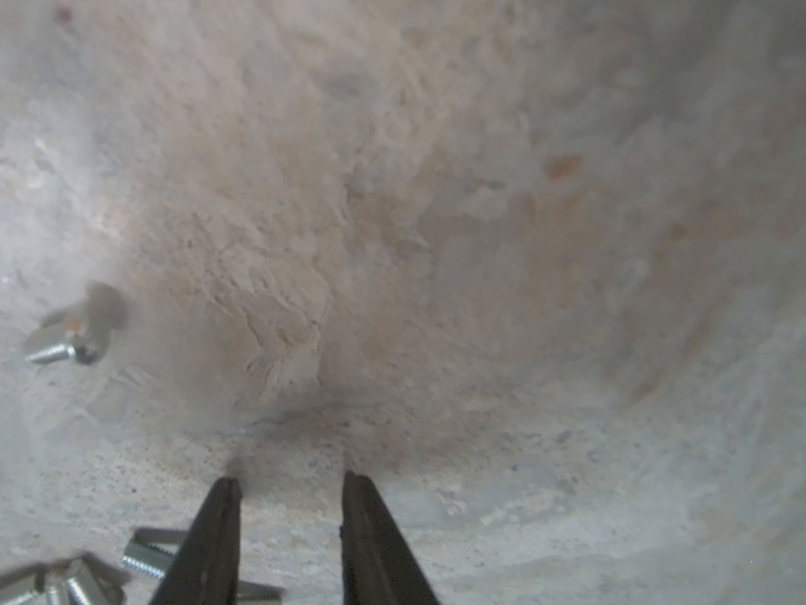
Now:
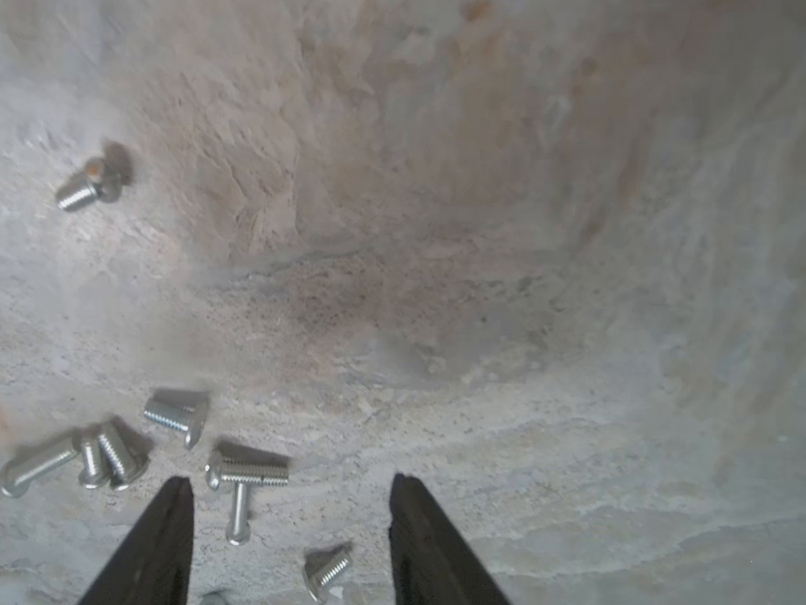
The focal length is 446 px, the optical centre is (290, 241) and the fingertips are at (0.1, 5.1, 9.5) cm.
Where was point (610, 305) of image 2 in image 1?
[649, 457]
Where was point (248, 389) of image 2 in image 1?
[245, 529]
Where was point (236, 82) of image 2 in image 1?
[263, 227]
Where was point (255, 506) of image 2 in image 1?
out of view
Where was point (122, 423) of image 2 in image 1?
[94, 559]
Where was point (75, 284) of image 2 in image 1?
[44, 427]
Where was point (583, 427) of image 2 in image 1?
[598, 561]
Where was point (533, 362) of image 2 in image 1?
[559, 506]
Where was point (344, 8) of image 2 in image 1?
[406, 154]
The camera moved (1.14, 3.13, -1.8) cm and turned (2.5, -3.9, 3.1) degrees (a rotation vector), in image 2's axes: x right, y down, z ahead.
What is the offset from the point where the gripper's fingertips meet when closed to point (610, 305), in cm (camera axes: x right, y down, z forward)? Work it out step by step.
In image 1: (649, 457)
Lens distortion: small
With the camera's turn undone = (649, 457) rotated by (-2.5, 3.9, -3.1) degrees = (724, 474)
Shift in y = 474 − 305 = 169 px
Pixels from centre = 474 − 241 = 233 px
Depth = (focal length × move down − pixels from centre × move ahead) / shift = (446 × 3.13 − 233 × (-1.8)) / 169 = (1395.98 − (-419.4)) / 169 = 1815.38 / 169 = 10.7 cm
Right of the camera ≈ 7.7 cm
Down from the camera ≈ 1.4 cm
From the fingertips = (right, down, depth) − fingertips = (7.7, 1.4, 10.7) − (0.1, 5.1, 9.5) = (7.6, -3.7, 1.2) cm
If I closed now, would that point be between the fingertips? no
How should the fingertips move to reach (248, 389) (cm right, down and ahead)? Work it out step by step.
In image 1: (245, 529)
Lens distortion: small
With the camera's turn undone = (245, 529) rotated by (-2.5, 3.9, -3.1) degrees = (291, 558)
Shift in y = 558 − 389 = 169 px
Pixels from centre = 558 − 241 = 317 px
Depth = (focal length × move down − pixels from centre × move ahead) / shift = (446 × 3.13 − 317 × (-1.8)) / 169 = (1395.98 − (-570.6)) / 169 = 1966.58 / 169 = 11.6 cm
Right of the camera ≈ -1.1 cm
Down from the camera ≈ 3.6 cm
From the fingertips = (right, down, depth) − fingertips = (-1.1, 3.6, 11.6) − (0.1, 5.1, 9.5) = (-1.2, -1.5, 2.1) cm
If I closed now, would that point be between the fingertips? no
